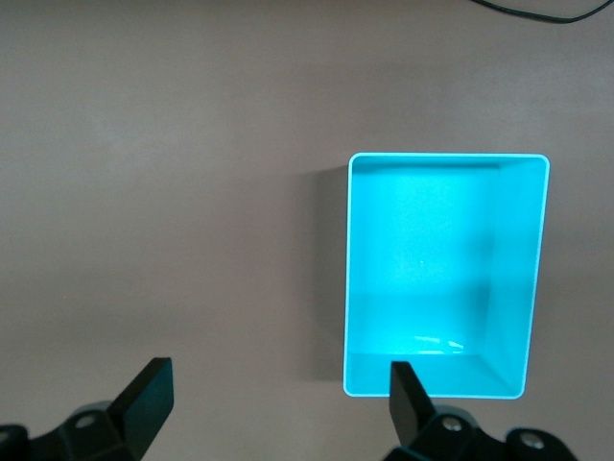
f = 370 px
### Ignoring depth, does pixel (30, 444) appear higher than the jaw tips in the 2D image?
no

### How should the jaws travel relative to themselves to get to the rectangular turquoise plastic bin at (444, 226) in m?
right 0.216 metres, up 0.023 metres, forward 0.392 metres

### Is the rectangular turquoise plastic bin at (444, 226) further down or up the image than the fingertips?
up

